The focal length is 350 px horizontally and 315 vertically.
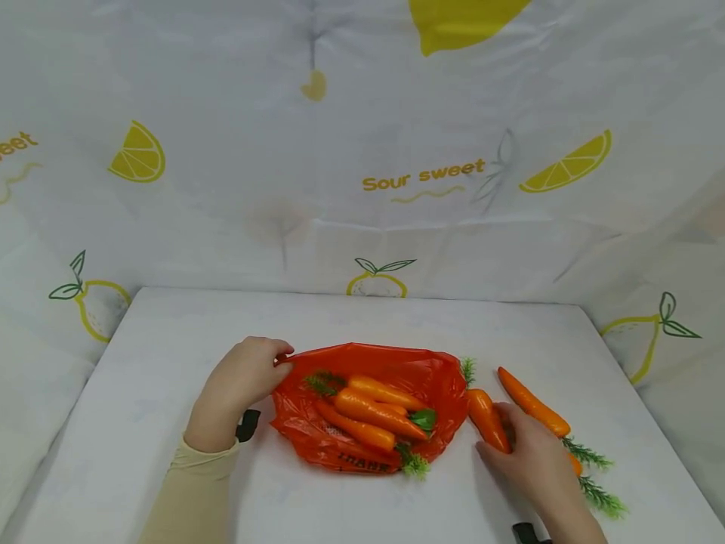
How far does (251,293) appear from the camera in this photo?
31.10 inches

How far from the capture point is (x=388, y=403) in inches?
22.76

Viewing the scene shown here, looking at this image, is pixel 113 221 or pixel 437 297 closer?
pixel 113 221

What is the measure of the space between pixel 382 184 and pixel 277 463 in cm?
48.8

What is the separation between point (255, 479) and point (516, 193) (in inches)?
24.43

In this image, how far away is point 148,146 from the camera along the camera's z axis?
44.5cm

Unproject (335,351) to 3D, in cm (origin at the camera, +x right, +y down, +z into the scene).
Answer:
(-4.5, 14.1, 56.1)

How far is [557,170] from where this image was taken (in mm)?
554

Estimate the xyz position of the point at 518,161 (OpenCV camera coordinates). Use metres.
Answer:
(0.221, -0.174, 0.528)

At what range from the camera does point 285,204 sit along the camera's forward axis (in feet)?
1.837

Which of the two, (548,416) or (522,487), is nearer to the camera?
(522,487)

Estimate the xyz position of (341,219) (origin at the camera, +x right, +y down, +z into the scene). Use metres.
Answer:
(-0.036, -0.097, 0.580)

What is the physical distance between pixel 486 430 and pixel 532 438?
3.91 inches

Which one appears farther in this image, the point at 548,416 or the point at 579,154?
the point at 548,416

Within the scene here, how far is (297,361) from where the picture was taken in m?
0.550

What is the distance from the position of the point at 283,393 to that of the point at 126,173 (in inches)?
17.00

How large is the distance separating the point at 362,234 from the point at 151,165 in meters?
0.341

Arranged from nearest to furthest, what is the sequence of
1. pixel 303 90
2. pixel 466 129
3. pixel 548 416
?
pixel 303 90
pixel 466 129
pixel 548 416

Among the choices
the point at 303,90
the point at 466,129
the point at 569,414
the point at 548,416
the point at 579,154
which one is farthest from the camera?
the point at 569,414

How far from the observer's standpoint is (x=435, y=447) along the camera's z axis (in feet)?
1.749

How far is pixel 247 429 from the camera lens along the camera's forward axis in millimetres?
475

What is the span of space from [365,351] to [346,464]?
0.180m

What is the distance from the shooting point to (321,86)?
40.8 cm
